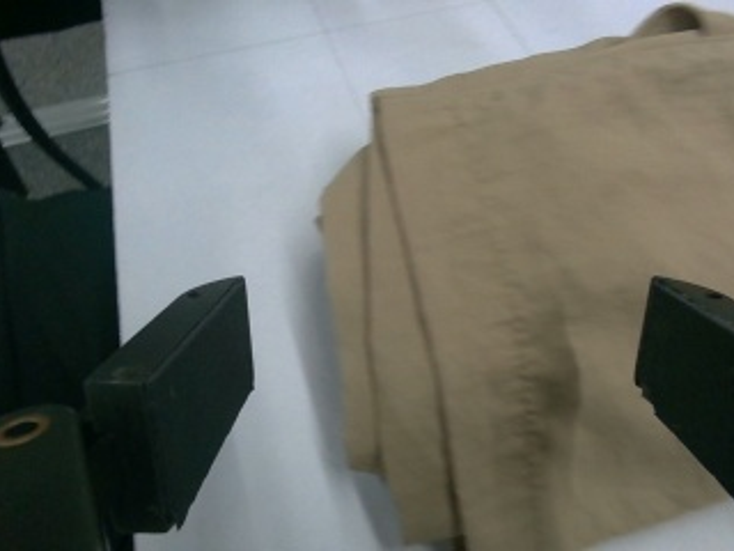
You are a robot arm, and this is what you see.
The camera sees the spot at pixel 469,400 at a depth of 11.4 centimeters.
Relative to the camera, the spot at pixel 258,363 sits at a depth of 16.6 centimeters.
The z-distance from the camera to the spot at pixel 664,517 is 12.5 centimeters.
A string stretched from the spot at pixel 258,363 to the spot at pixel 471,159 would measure 9.4 centimeters.
